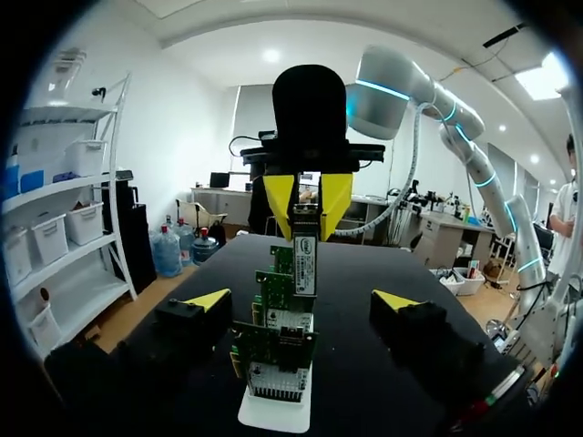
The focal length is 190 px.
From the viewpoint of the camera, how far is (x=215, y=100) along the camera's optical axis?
8.349 ft

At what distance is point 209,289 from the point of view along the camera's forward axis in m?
0.365

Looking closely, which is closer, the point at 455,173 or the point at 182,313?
the point at 182,313

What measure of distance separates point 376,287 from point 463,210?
2.934 metres

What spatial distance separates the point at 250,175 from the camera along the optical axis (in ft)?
9.226

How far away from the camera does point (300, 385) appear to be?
0.122m

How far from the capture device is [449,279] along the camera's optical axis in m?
1.461

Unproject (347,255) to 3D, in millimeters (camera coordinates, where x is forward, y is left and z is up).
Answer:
(620, -156, -109)

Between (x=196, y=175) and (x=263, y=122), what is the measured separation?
1386 millimetres

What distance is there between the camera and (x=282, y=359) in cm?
11.9

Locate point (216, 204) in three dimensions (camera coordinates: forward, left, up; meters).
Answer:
(3.234, 1.528, 0.331)

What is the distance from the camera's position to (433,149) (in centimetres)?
247.0

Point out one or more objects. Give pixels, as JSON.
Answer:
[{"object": "optical module", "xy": [305, 254]}]

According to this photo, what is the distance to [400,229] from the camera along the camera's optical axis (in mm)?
2323

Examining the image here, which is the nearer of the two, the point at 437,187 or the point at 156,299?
the point at 156,299

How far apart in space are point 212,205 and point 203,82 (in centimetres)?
214.9

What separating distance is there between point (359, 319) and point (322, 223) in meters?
0.280
